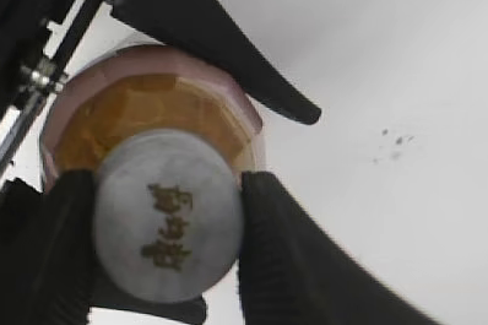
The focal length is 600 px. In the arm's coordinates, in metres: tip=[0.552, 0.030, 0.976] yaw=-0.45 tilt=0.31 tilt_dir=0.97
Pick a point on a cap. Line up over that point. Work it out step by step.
Cap: pixel (168, 234)
Going straight down, the gripper lands at: (170, 220)
Error right in the image ≈ -0.002 m
Error up in the image ≈ 0.004 m
Image right, in the arm's axes = (cos(yaw), sin(yaw)) = (cos(-0.45), sin(-0.45)) = (0.900, -0.435)
Image up, in the arm's axes = (-sin(yaw), cos(yaw)) = (0.435, 0.900)
Move = error right × image right + error up × image up = -0.002 × (0.900, -0.435) + 0.004 × (0.435, 0.900) = (0.000, 0.004) m
Goal = tip + move = (0.552, 0.030) + (0.000, 0.004) = (0.552, 0.034) m
Length of the move = √(0.000² + 0.004²) = 0.004 m
Lined up before the move (within 0.02 m)? 0.004 < 0.02, so yes
